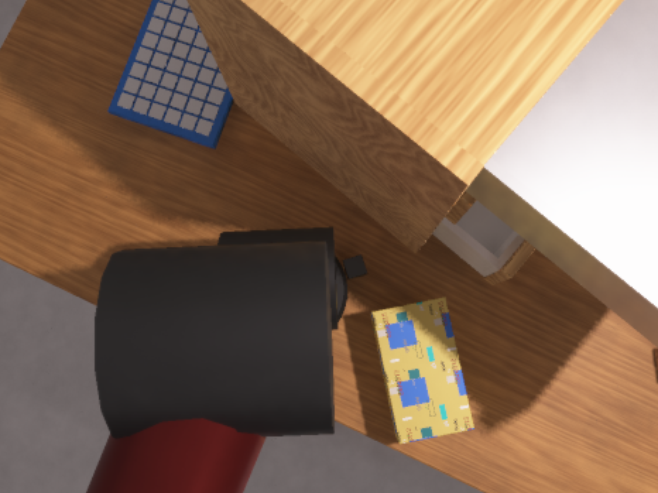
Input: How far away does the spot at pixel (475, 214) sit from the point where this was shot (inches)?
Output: 33.3 inches
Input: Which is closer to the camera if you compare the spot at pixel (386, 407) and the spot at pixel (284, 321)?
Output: the spot at pixel (284, 321)
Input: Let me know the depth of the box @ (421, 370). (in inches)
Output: 30.9 inches
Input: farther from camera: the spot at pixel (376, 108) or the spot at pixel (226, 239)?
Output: the spot at pixel (226, 239)
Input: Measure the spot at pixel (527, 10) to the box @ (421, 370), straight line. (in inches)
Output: 15.8 inches
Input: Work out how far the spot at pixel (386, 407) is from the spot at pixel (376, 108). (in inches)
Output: 17.3 inches
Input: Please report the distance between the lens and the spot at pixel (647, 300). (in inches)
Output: 20.2 inches
